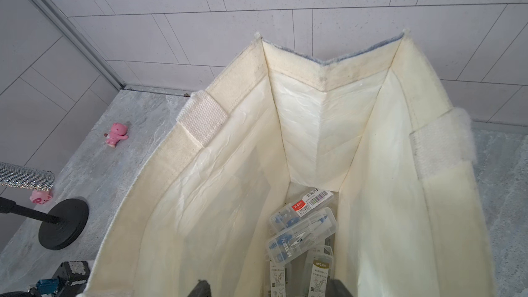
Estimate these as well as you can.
[INFO] left/right shift for the canvas bag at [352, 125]: 98 mm to the right
[INFO] the canvas bag depth: 254 mm
[INFO] the canvas bag vertical displacement from TCP boresight, wrist camera: 18 mm up
